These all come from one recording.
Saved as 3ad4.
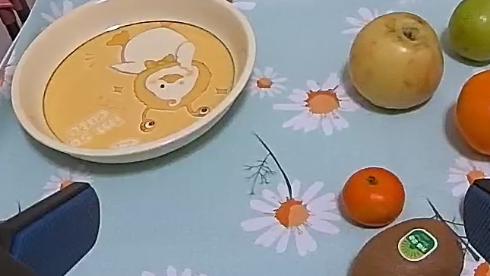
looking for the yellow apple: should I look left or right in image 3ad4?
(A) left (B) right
(B)
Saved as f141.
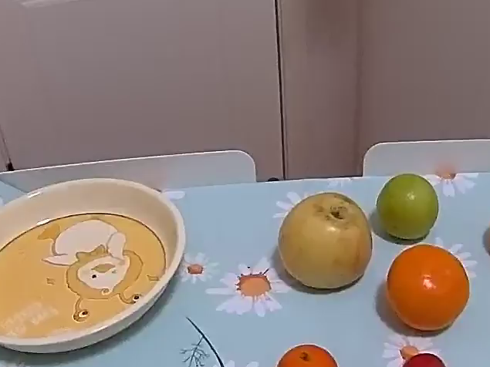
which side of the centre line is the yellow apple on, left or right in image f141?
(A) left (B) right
(B)
